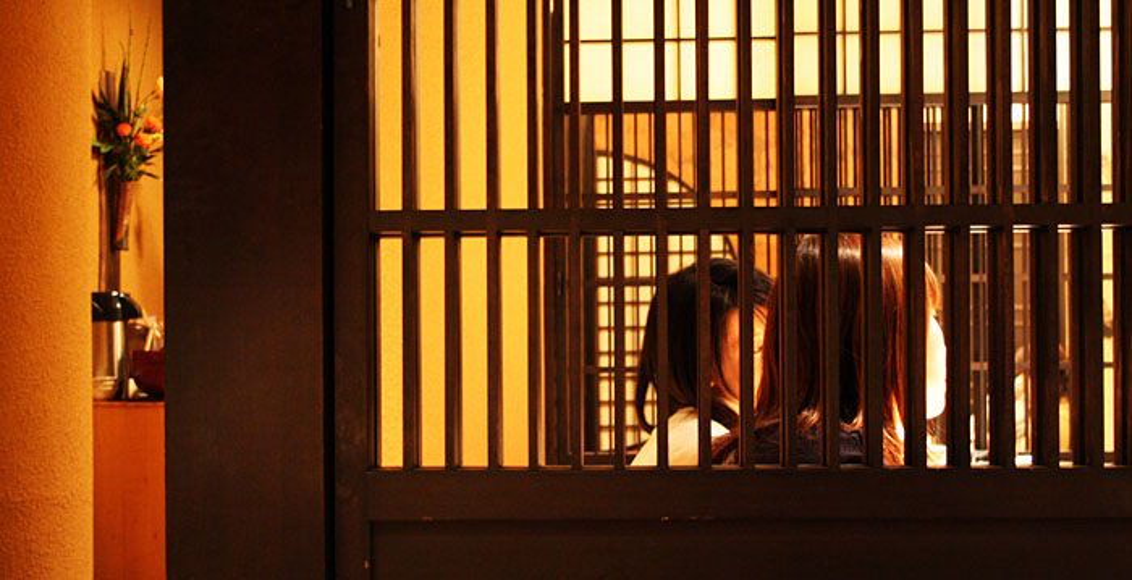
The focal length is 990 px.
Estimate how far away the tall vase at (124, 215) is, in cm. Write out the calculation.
Edge pixels: (125, 180), (117, 251)
True size ≈ 26.3 cm
Apparent size = √((125 − 117)² + (251 − 180)²) = 71 px
Distance = focal length × true size ÷ apparent size = 990 × 26.3 ÷ 71 = 366.7 cm
